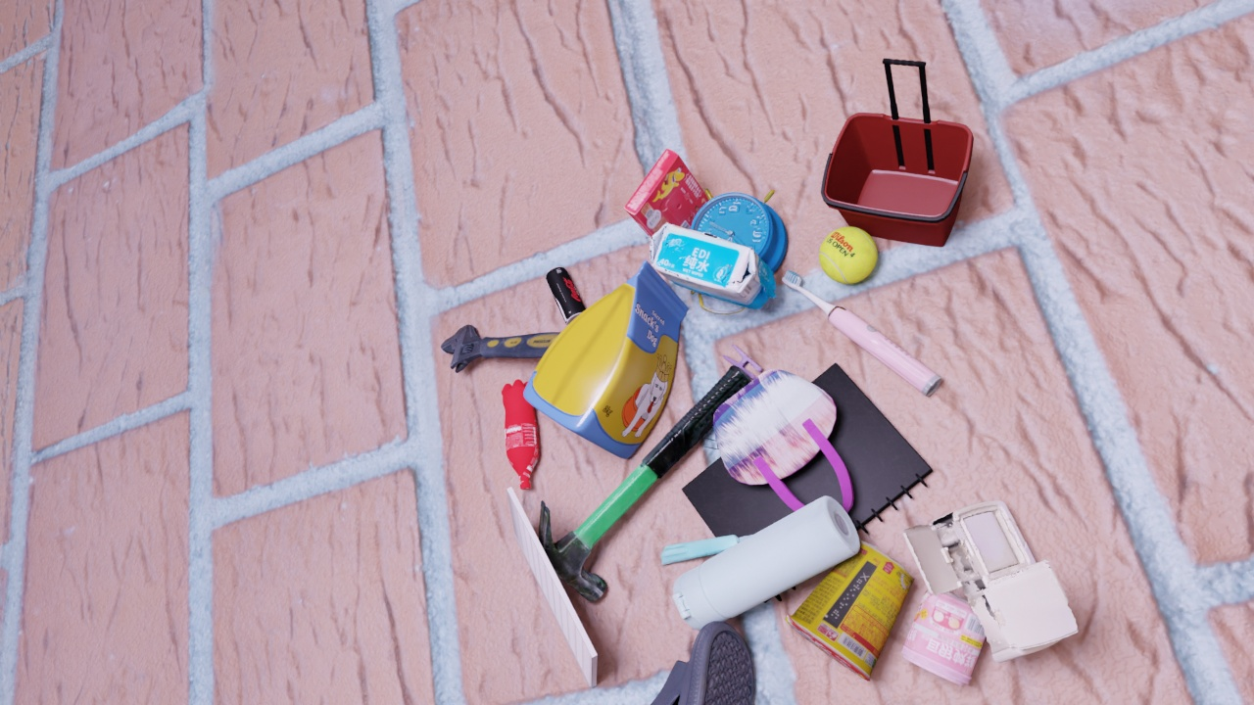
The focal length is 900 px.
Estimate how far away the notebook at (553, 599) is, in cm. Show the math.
Opposite edges: (508, 497), (596, 678)
Real span ≈ 22.9 cm
Span in pixels = √((596 - 508)² + (678 - 497)²) = 201 px
Depth = focal length × real span / span in pixels = 900 × 22.9 / 201 = 102.5 cm
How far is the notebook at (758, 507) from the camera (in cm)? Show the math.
Opposite edges: (713, 534), (873, 403)
Real span ≈ 23.1 cm
Span in pixels = √((873 - 713)² + (534 - 403)²) = 207 px
Depth = focal length × real span / span in pixels = 900 × 23.1 / 207 = 100.4 cm
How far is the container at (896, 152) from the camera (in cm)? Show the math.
Opposite edges: (923, 61), (880, 238)
Real span ≈ 19.7 cm
Span in pixels = √((923 - 880)² + (238 - 61)²) = 182 px
Depth = focal length × real span / span in pixels = 900 × 19.7 / 182 = 97.4 cm
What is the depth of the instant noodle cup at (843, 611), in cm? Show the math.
Opposite edges: (890, 557), (824, 652)
Real span ≈ 11.7 cm
Span in pixels = √((890 - 824)² + (652 - 557)²) = 116 px
Depth = focal length × real span / span in pixels = 900 × 11.7 / 116 = 90.8 cm
